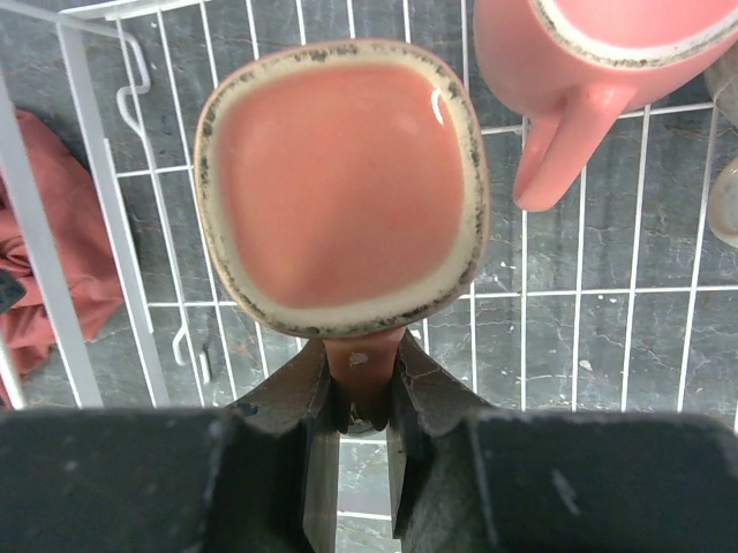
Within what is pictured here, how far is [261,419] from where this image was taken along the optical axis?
0.07 metres

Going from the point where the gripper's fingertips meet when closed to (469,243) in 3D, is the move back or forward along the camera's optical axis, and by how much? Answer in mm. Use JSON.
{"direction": "back", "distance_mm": 79}

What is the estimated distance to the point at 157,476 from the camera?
3.1cm

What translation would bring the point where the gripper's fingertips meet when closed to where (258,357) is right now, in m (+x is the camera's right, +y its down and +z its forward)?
(-0.082, 0.044, 0.192)

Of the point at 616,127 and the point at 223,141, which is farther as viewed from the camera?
the point at 616,127

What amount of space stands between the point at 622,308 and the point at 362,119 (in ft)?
0.86

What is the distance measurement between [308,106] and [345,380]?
2.32 inches

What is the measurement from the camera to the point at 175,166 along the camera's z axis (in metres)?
0.31

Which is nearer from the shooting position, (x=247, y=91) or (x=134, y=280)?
(x=247, y=91)

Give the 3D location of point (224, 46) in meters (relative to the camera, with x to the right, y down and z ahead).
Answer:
(-0.089, -0.143, 0.275)

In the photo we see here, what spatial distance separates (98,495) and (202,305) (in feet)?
1.07

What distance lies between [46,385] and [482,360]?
15.10 inches

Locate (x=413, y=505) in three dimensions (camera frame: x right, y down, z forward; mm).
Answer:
(7, 34, 67)

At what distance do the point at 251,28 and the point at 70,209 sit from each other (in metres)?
0.16

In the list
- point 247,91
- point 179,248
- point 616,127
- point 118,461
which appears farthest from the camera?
point 179,248

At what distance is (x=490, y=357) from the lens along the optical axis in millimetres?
299

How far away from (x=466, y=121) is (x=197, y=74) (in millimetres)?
273

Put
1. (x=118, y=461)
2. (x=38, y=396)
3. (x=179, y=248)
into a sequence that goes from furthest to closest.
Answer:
1. (x=38, y=396)
2. (x=179, y=248)
3. (x=118, y=461)

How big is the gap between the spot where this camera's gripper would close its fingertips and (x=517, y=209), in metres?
0.16

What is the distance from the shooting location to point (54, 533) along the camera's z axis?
0.095ft

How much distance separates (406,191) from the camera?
67mm

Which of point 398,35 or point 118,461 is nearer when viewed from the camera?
point 118,461

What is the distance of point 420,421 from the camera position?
67mm

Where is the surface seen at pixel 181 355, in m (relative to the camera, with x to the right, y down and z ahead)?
(-0.149, 0.062, 0.358)

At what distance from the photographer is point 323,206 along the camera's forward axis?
6.6 cm

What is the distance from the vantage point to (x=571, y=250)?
0.27 meters

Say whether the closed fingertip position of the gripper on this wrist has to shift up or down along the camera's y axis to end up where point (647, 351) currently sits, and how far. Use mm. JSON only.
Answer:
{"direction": "down", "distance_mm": 29}
